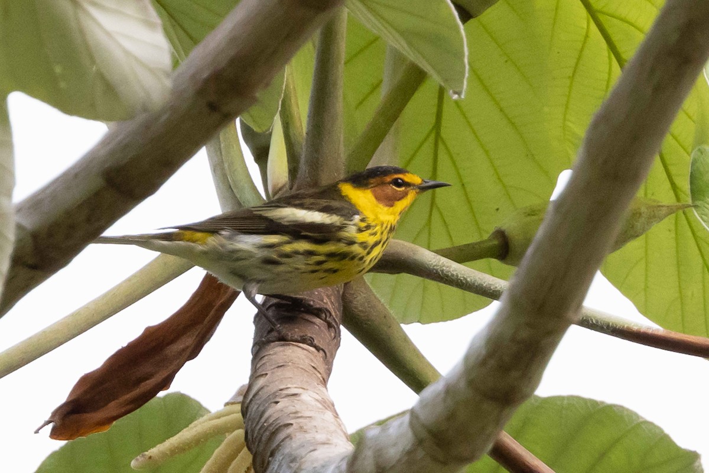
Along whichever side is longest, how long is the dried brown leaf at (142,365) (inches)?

3

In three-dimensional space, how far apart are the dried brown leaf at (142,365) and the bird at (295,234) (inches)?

5

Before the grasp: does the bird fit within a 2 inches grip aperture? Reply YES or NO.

YES

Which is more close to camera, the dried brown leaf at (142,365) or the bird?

dried brown leaf

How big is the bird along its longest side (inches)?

5

